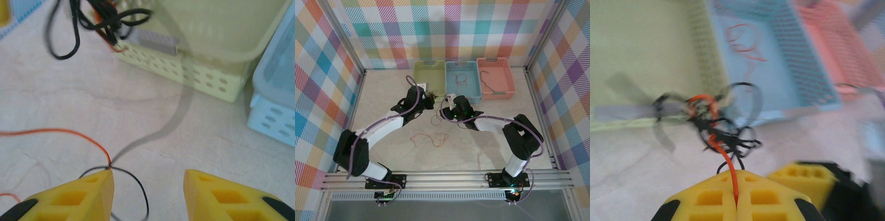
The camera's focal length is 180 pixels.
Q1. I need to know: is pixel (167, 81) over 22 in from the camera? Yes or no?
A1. No

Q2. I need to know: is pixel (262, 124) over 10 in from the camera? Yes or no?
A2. No

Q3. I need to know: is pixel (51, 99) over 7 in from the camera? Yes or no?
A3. Yes

